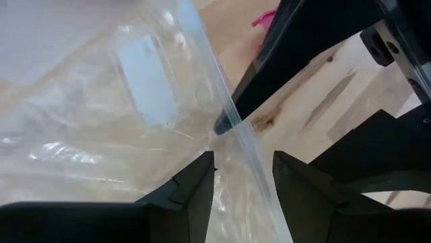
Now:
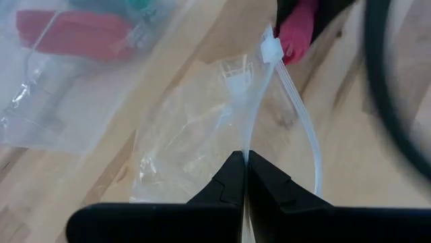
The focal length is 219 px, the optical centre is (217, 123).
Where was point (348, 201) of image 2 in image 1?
hidden
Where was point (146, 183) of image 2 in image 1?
[99, 146]
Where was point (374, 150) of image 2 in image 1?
hidden
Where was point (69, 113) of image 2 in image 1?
[19, 28]
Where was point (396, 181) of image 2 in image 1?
hidden
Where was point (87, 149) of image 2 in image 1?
[34, 83]
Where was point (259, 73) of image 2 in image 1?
hidden
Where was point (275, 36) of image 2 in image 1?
moved
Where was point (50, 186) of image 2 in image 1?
out of view
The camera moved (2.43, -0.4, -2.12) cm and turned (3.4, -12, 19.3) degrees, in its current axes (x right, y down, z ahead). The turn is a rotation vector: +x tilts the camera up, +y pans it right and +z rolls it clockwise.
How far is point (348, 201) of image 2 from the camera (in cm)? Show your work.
In image 1: hidden, so can't triangulate
Depth by eye ≈ 19.1 cm
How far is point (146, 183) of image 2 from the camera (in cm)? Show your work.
In image 1: (99, 146)
Lens distortion: small
Without the rotation = (99, 146) rotated by (-3.4, 12, -19.3) degrees = (166, 185)
Shift in x = 166 − 146 = 20 px
Pixels from centre = 166 − 217 = -51 px
Depth = (focal length × move right − pixels from centre × move ahead) / shift = (219 × 2.43 − (-51) × (-2.12)) / 20 = (532.17 − 108.12) / 20 = 424.05 / 20 = 21.2 cm
